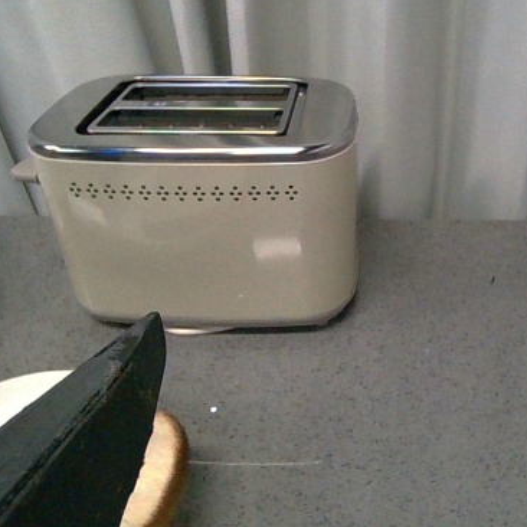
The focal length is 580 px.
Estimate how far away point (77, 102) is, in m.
0.468
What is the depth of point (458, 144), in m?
0.649
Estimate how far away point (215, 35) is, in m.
0.592
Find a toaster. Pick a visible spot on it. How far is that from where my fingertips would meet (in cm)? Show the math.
Where the fingertips would meet: at (386, 328), depth ~ 10.0 cm
Toaster: at (202, 193), depth ~ 41.4 cm
Ahead = object depth - fingertip depth = 41.4 - 10.0 = 31.4 cm
Right of the fingertips ~ -10.9 cm
Down from the fingertips ~ -2.7 cm
Straight-line distance = sqrt(ahead**2 + right**2 + down**2) = sqrt(31.4**2 + (-10.9)**2 + (-2.7)**2) = 33.3 cm
